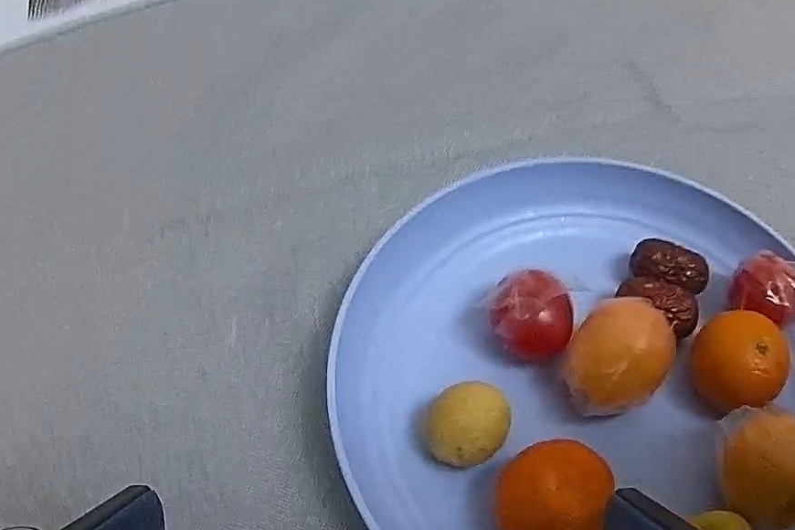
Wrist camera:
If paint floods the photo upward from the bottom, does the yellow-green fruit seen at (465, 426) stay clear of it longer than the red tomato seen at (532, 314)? no
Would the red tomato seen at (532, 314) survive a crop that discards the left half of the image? yes
